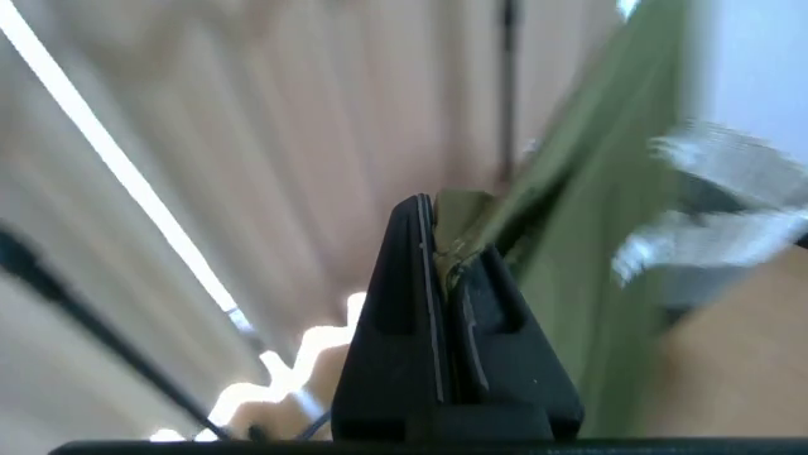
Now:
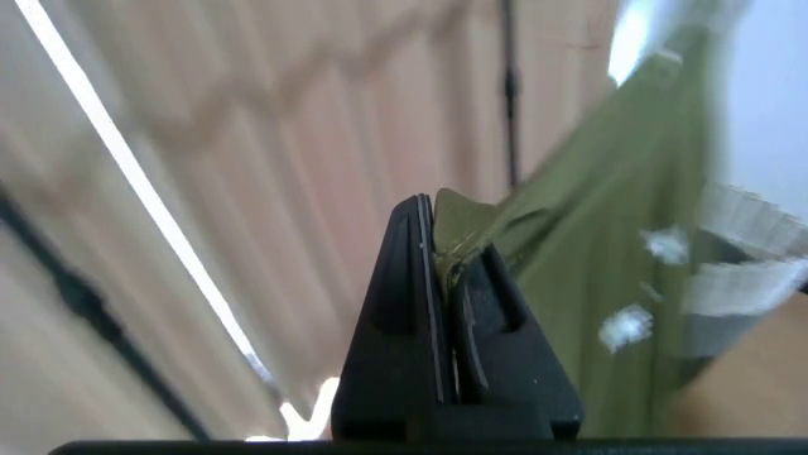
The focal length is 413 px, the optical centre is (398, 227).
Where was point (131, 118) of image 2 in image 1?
[64, 38]
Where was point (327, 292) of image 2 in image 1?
[307, 240]
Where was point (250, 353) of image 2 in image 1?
[231, 304]
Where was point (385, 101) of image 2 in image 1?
[368, 27]
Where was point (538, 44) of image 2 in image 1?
out of view
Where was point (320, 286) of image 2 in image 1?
[299, 234]
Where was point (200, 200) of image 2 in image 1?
[158, 139]
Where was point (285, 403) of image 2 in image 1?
[267, 352]
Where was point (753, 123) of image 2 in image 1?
[768, 62]
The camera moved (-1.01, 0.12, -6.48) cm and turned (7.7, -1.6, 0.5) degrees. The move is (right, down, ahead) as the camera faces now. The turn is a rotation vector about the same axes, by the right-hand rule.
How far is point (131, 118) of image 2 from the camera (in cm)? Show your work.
In image 1: (64, 38)
Lens distortion: small
Without the rotation = (64, 38) rotated by (-7.7, 1.6, -0.5) degrees = (97, 107)
Shift in x = 97 − 131 = -34 px
Pixels from centre = 97 − 398 = -301 px
Depth = (focal length × move right − pixels from centre × move ahead) ÷ shift = (413 × (-1.01) − (-301) × (-6.48)) ÷ (-34) = (-417.13 − 1950.48) ÷ (-34) = -2367.61 ÷ (-34) = 69.6 cm
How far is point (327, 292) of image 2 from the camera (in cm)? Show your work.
In image 1: (307, 240)
Lens distortion: small
Without the rotation = (307, 240) rotated by (-7.7, 1.6, -0.5) degrees = (318, 297)
Shift in x = 318 − 327 = -9 px, too small to triangulate
Depth by eye ≈ 103.1 cm
